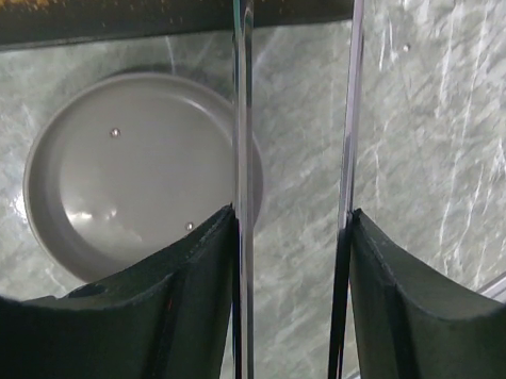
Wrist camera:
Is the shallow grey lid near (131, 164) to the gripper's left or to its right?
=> Left.
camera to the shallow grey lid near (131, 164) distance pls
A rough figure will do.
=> 22 cm.
